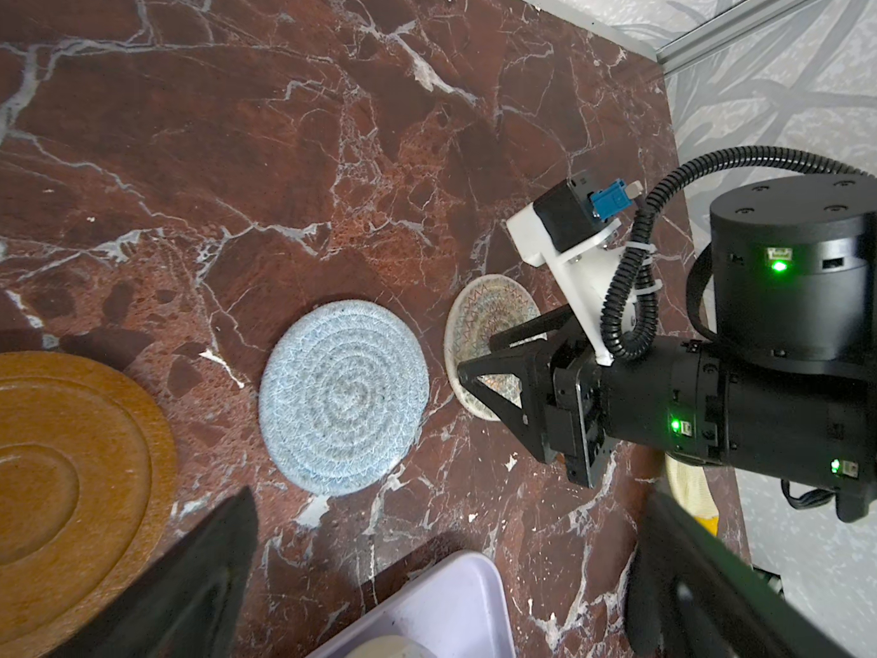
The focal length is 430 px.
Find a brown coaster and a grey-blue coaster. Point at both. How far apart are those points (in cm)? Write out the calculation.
Brown coaster: pixel (7, 465), depth ≈ 16.7 cm
Grey-blue coaster: pixel (346, 376), depth ≈ 25.8 cm
Difference across the image ≈ 11.2 cm
Depth difference = 25.8 − 16.7 = 9.1 cm
Distance = √(difference across the image² + depth difference²) = √(11.2² + 9.1²) = 14.4 cm
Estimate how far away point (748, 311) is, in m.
0.170
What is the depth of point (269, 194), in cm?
25.2
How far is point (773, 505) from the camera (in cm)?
61.1
